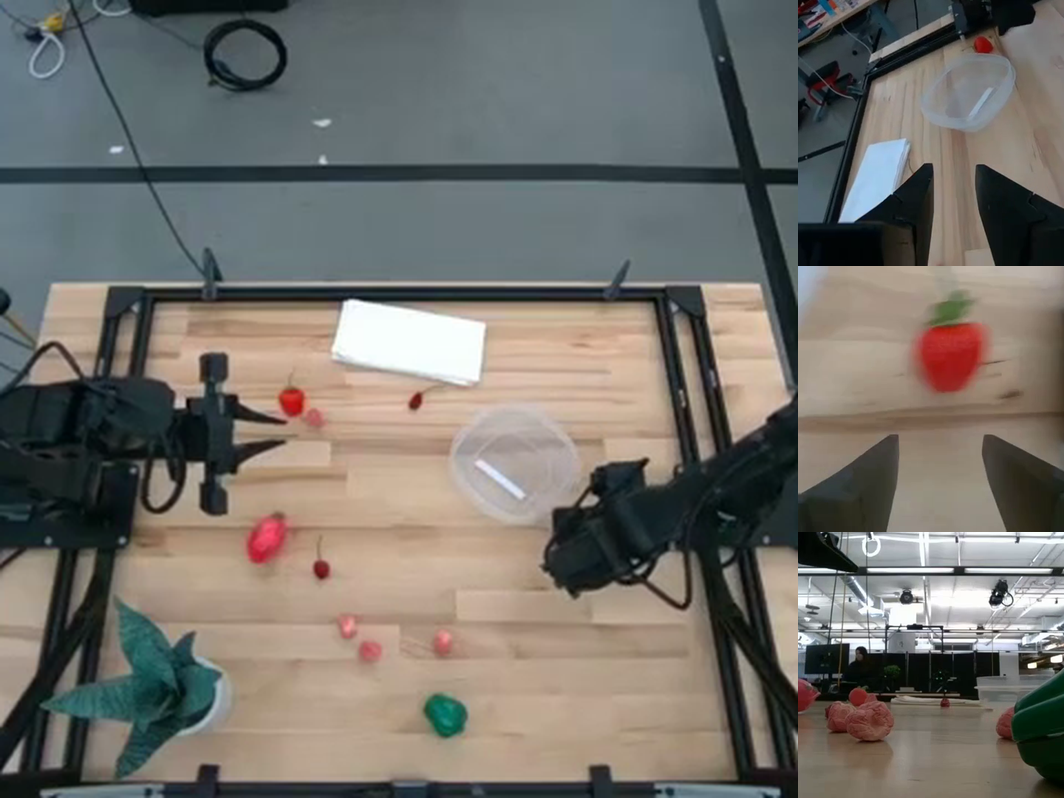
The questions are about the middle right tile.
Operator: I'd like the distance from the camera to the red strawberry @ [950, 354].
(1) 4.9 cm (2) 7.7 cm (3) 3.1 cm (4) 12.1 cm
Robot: (4)
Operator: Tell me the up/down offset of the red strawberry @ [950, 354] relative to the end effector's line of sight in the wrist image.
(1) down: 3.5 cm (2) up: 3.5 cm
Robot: (2)
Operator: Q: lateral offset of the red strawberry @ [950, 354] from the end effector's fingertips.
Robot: right: 0.4 cm
